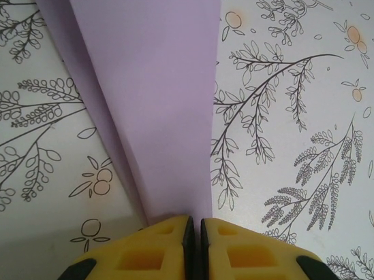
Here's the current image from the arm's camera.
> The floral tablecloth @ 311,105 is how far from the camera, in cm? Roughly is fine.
Roughly 14 centimetres from the viewpoint.
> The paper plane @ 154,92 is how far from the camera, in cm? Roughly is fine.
Roughly 10 centimetres from the viewpoint.
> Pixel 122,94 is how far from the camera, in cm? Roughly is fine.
Roughly 9 centimetres from the viewpoint.
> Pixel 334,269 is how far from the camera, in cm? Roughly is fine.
Roughly 12 centimetres from the viewpoint.
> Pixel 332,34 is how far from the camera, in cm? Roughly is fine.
Roughly 16 centimetres from the viewpoint.
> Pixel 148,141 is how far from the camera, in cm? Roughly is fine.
Roughly 9 centimetres from the viewpoint.
